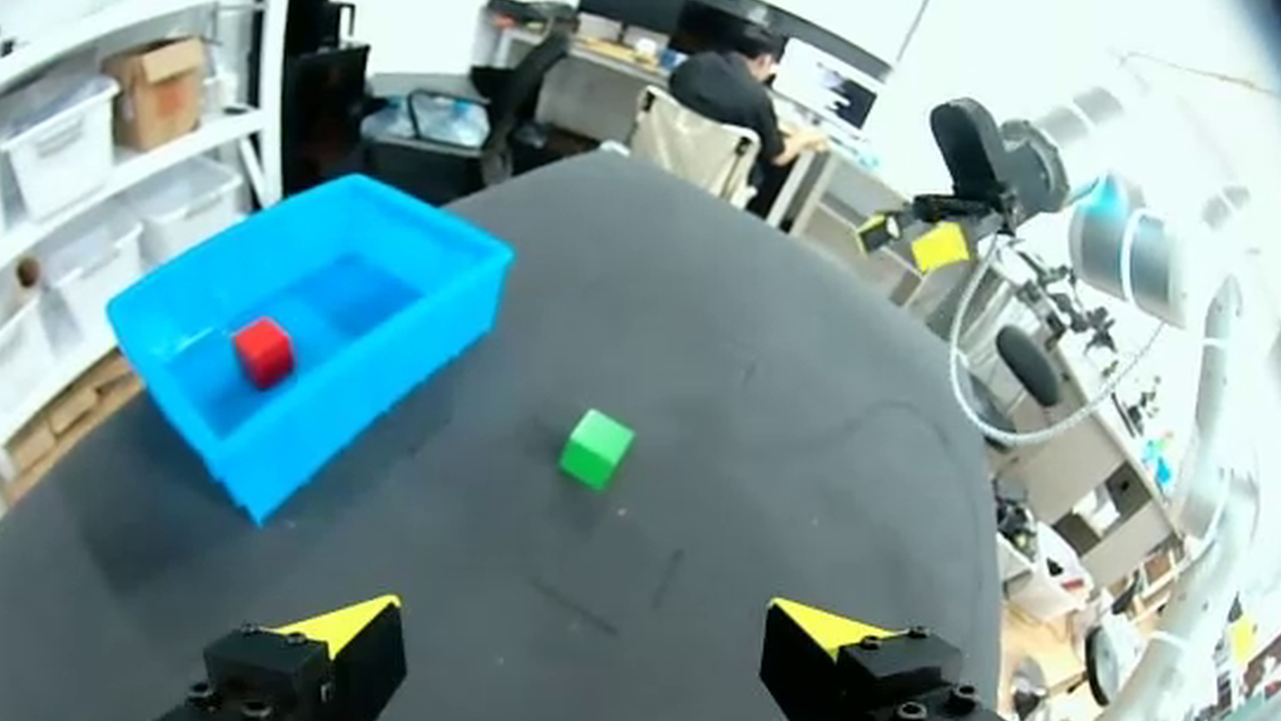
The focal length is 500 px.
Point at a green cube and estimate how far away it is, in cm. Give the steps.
Location: (599, 447)
Endpoints: (577, 483), (612, 418)
Size in pixels = √((612 − 577)² + (483 − 418)²) = 74 px
True size ≈ 4.4 cm
Depth = focal length × true size ÷ size in pixels = 500 × 4.4 ÷ 74 = 29.7 cm
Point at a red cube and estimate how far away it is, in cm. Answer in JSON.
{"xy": [261, 351], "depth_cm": 25.2}
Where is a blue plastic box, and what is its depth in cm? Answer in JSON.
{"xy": [367, 395], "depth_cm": 26.0}
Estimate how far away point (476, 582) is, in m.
0.240
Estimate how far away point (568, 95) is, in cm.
264.3
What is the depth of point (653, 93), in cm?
151.1
